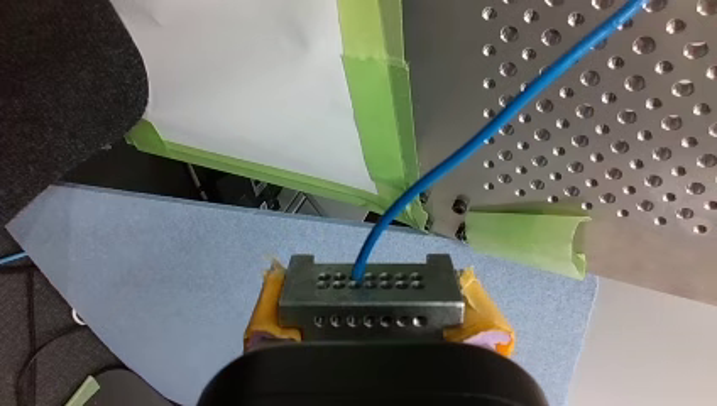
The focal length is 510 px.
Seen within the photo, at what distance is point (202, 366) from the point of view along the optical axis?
0.716 meters

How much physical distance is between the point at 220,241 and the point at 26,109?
19.2 cm

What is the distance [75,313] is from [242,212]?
44.4 centimetres

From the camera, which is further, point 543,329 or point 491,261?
point 543,329

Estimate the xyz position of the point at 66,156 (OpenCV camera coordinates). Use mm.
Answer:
(-267, -55, 464)

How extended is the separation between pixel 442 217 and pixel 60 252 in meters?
0.470

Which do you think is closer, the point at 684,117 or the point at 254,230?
the point at 684,117

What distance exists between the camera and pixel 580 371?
465 millimetres

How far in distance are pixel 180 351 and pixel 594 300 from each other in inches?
21.20

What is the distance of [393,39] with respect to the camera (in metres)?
0.285

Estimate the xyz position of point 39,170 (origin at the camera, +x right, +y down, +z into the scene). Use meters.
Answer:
(-0.282, -0.041, 0.449)

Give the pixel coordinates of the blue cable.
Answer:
(472,144)

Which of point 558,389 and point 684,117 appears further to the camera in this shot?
point 558,389

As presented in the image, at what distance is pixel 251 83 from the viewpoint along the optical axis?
376mm

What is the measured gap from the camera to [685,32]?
216 millimetres

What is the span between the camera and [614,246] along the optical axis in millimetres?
328

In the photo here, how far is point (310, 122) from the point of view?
0.375 meters

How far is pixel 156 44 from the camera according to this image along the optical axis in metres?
0.416
